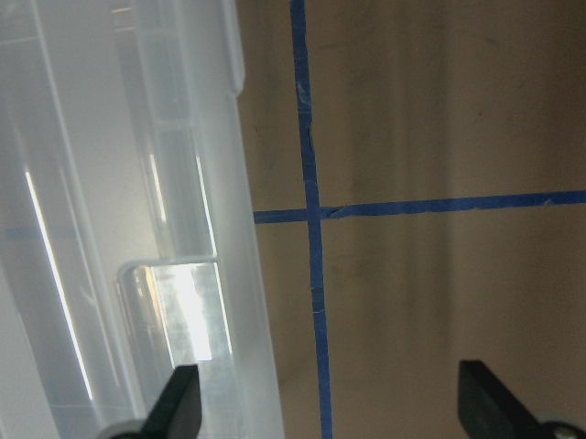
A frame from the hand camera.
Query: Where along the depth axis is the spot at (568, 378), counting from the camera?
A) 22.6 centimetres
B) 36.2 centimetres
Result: B
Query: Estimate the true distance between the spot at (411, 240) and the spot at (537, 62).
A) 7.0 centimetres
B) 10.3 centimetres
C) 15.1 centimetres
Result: C
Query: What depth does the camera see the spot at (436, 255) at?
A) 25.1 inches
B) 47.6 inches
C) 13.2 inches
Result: C
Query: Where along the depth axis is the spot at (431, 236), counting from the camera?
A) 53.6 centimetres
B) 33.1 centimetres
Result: B
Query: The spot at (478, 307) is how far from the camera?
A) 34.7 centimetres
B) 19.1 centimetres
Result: A
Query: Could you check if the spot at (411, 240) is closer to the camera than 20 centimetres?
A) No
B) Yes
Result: A
